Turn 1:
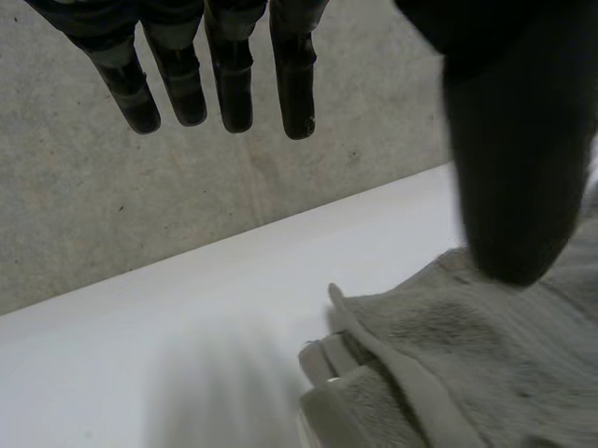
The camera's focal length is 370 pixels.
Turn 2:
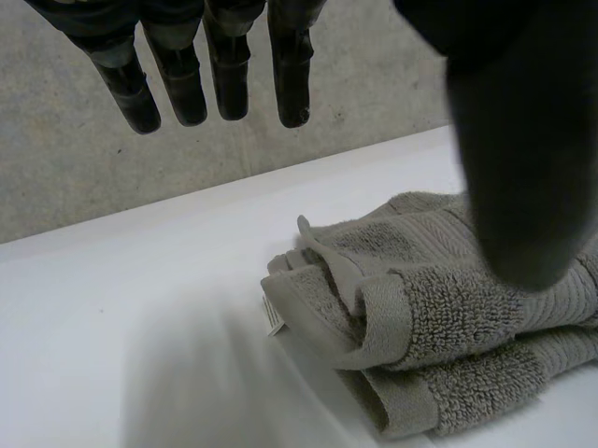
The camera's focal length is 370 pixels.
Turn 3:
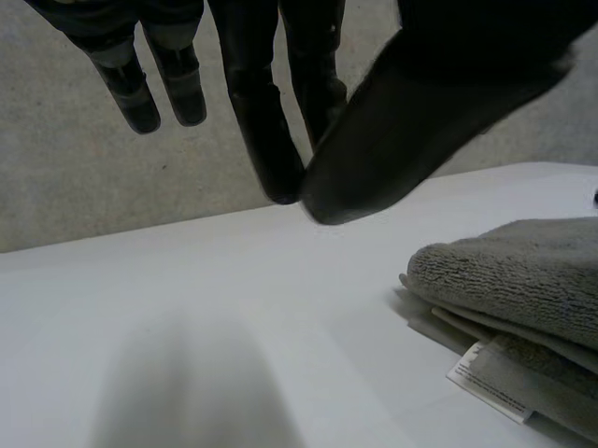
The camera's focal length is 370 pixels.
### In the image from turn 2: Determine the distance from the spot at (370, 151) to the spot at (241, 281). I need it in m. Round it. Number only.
0.51

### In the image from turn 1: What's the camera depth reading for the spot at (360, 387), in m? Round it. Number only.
0.17

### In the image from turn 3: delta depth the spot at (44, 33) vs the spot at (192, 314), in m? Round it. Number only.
0.20

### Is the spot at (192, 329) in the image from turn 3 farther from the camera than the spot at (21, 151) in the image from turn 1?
Nope.

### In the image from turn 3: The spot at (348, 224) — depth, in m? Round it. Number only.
0.56

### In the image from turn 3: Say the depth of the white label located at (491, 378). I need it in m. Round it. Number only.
0.21

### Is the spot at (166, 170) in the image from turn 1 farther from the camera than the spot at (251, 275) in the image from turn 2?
Yep.

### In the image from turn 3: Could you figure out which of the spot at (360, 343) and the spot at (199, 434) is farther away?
spot at (360, 343)

